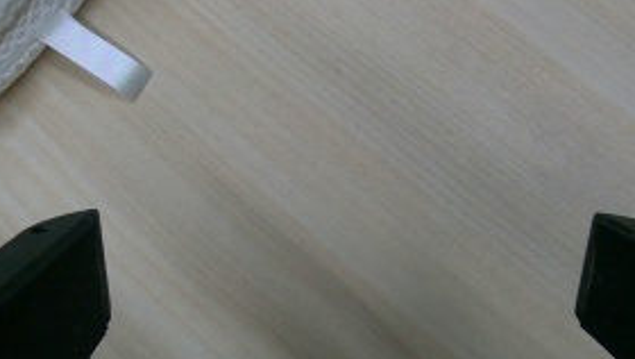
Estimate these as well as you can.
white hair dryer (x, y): No white hair dryer visible
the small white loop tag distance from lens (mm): 142
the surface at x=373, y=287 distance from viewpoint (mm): 135
